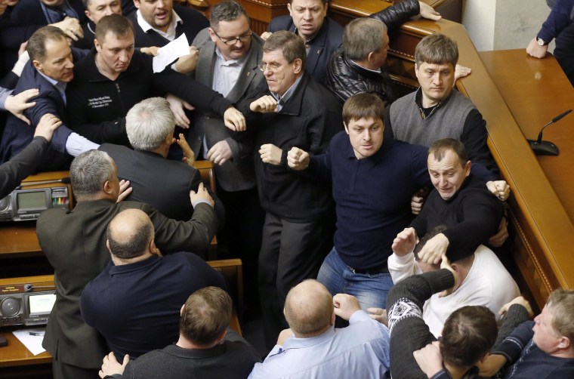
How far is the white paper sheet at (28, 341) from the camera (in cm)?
680.1
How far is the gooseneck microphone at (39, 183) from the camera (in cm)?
740.2
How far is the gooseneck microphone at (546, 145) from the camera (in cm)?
704.7
